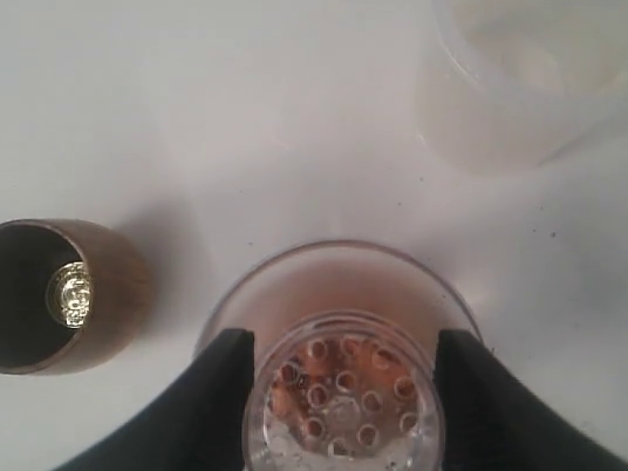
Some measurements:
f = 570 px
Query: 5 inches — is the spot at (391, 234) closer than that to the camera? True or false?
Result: false
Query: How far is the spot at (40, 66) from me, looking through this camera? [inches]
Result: 12.6
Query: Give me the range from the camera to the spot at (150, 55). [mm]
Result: 316
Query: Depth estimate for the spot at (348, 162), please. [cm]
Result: 30.3
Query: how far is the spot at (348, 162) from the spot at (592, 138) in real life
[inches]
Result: 5.0
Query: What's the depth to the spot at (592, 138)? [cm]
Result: 29.2
